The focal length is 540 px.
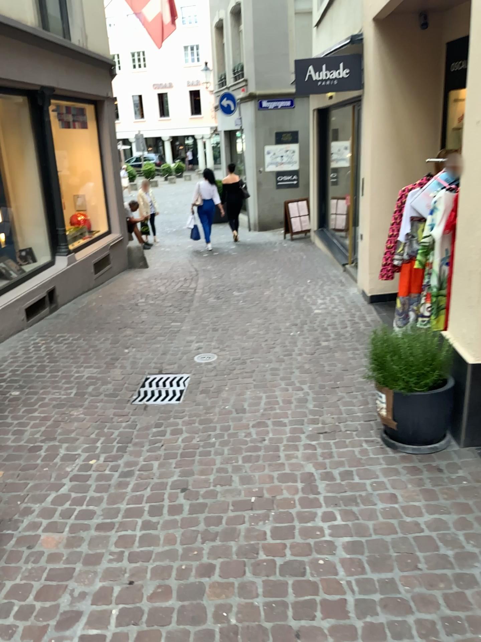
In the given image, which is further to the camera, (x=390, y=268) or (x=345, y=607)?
(x=390, y=268)

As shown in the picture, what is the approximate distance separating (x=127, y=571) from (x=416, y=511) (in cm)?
130

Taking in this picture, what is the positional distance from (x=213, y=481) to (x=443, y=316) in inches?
73.1

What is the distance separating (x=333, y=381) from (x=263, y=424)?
2.77ft

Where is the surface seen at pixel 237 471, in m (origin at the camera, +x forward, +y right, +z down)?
(2.91, -0.01, 0.85)

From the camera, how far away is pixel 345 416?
137 inches

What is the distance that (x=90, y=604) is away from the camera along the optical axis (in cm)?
206

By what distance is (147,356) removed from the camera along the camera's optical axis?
4.84 m

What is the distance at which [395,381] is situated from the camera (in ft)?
9.47

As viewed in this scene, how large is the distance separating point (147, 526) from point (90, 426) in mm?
1209

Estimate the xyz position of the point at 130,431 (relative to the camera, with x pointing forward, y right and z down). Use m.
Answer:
(3.46, -0.70, 0.76)

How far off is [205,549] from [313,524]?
499 millimetres

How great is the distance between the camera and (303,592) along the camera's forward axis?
80.9 inches

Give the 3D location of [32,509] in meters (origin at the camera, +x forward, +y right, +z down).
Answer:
(2.65, -1.02, 0.96)

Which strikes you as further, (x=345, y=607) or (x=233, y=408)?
(x=233, y=408)

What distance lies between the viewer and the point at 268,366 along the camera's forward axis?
4.41 meters

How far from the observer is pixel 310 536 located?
235cm

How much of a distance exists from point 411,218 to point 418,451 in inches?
61.8

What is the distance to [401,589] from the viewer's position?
203 cm

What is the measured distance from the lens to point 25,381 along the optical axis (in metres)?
4.32
